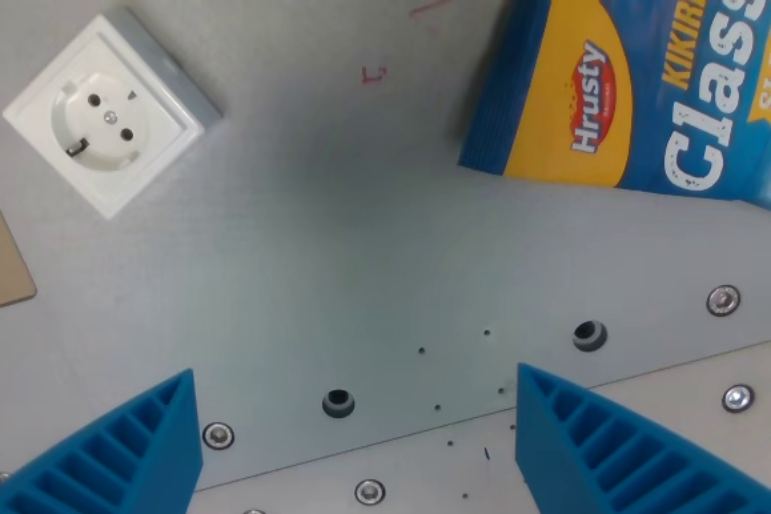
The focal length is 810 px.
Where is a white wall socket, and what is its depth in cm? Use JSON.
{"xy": [112, 112], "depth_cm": 35.1}
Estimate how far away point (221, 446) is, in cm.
46.9
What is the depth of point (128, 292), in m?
0.428
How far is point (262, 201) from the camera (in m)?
0.409
